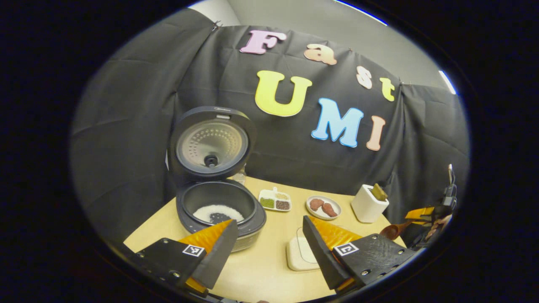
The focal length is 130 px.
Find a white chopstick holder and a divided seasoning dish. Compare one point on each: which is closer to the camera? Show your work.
White chopstick holder: at (369, 204), depth ≈ 51.9 cm
Divided seasoning dish: at (274, 200), depth ≈ 64.9 cm
Depths: 51.9 < 64.9
Closer to the camera: white chopstick holder
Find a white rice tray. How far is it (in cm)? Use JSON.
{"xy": [300, 254], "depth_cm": 27.7}
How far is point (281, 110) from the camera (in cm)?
77.2
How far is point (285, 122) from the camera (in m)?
0.798
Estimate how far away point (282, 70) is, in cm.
69.6
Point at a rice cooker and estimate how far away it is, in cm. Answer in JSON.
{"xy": [219, 210], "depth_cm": 41.3}
